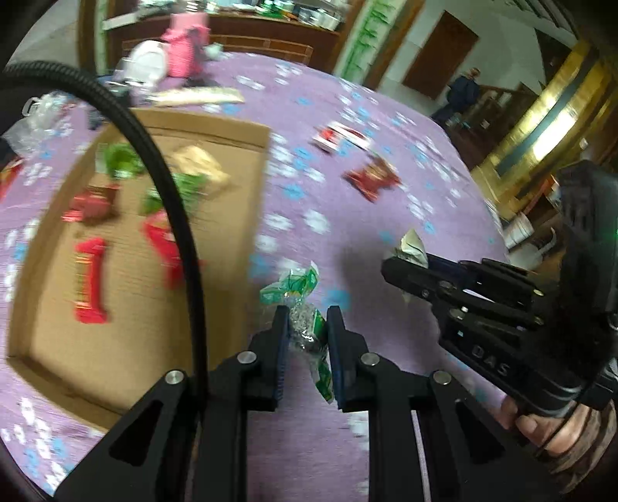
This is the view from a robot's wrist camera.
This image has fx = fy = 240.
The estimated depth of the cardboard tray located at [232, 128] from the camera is 23 centimetres.
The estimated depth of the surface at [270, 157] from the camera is 27 centimetres.
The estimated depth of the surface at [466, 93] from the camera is 186 centimetres.
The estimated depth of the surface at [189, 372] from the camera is 14 centimetres.
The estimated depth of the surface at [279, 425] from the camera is 14 centimetres.
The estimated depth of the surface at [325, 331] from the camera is 11 centimetres.
